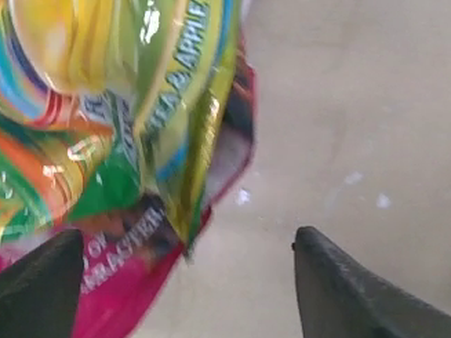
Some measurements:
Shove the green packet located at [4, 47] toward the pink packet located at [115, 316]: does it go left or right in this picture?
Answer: Right
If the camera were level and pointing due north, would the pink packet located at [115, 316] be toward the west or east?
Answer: West
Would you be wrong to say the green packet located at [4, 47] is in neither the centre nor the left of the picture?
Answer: Yes
